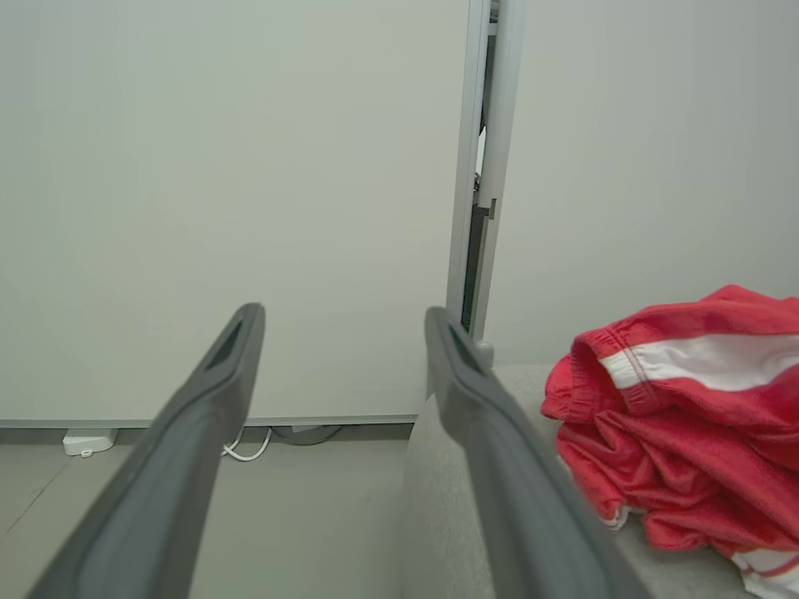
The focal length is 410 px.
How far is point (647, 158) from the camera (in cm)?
62.8
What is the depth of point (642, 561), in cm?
23.9
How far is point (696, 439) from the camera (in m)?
0.225
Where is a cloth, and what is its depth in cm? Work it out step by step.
Position in the image: (715, 398)
Opposite edges: (712, 294), (712, 546)
Span in the image = 546 - 294 = 252 px
Actual span ≈ 14.7 cm
Distance from the camera = focal length · actual span / span in the image = 410 · 14.7 / 252 = 23.9 cm
